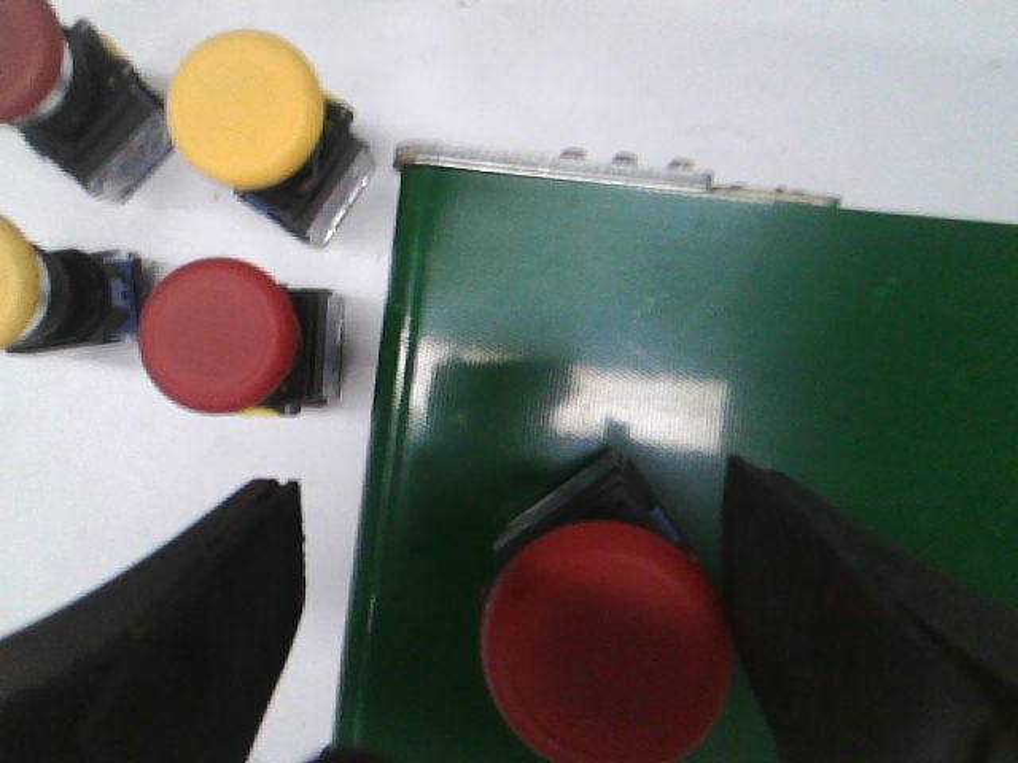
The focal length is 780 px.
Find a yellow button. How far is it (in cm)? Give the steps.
Position in the image: (245, 102)
Endpoints: (177, 72), (316, 142)
Span in pixels = √((316 - 177)² + (142 - 72)²) = 156 px
Physical span ≈ 3.8 cm
Depth = focal length × physical span / span in pixels = 780 × 3.8 / 156 = 19.0 cm
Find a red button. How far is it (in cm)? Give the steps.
Position in the image: (606, 647)
Endpoints: (482, 641), (729, 641)
Span in pixels = 729 - 482 = 247 px
Physical span ≈ 3.7 cm
Depth = focal length × physical span / span in pixels = 780 × 3.7 / 247 = 11.7 cm
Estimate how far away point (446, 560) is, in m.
0.195
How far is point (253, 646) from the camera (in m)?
0.097
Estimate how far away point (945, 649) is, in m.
0.067
